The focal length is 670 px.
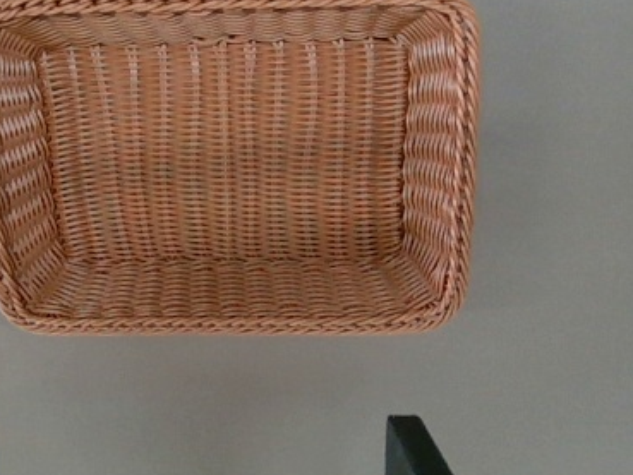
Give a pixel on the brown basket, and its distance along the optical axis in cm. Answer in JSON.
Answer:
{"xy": [6, 174], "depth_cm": 44.8}

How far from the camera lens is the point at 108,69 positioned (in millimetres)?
473

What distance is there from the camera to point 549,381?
59.6cm

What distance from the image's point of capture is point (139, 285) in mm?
507

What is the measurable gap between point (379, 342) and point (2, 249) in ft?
1.011

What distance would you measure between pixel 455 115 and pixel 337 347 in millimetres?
219

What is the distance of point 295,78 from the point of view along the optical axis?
487mm

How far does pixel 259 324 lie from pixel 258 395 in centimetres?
11.1

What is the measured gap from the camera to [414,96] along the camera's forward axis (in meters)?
0.495

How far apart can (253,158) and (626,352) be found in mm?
351

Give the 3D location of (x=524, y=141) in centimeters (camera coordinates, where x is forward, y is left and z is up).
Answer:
(52.5, -15.7, 7.5)

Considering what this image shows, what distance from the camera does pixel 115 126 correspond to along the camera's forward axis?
488mm

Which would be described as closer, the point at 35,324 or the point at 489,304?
the point at 35,324

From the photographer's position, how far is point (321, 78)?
0.489 meters

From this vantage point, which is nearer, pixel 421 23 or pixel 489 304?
pixel 421 23

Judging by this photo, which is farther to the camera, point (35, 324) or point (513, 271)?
point (513, 271)

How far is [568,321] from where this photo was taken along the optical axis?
0.579 meters

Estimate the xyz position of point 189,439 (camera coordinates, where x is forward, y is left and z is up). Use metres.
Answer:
(0.587, 0.112, -0.176)
